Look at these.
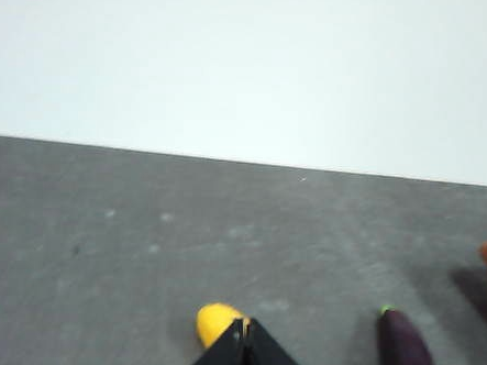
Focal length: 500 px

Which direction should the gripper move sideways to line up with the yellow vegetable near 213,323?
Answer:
left
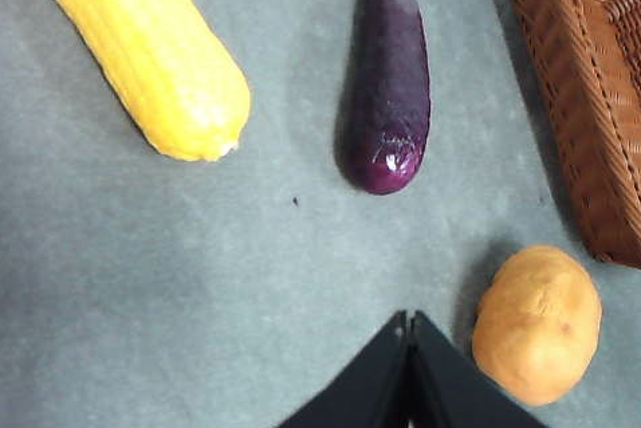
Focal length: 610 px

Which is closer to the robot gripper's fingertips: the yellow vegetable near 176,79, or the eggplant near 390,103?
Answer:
the yellow vegetable
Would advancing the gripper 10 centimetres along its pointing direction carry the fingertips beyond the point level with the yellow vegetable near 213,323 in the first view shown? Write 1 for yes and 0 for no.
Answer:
0
